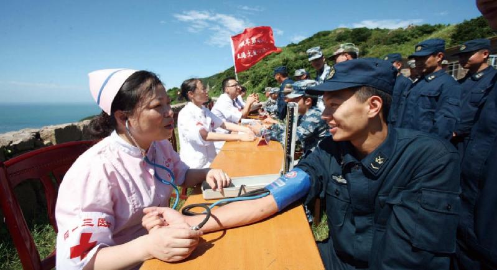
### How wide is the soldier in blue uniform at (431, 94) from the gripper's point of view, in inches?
roughly 17.9 in

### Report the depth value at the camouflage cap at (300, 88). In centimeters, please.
About 196.7 cm from the camera.

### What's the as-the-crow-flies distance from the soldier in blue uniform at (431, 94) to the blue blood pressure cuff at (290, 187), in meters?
It's about 1.840 m.

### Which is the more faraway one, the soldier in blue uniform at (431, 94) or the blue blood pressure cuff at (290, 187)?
The farther one is the soldier in blue uniform.

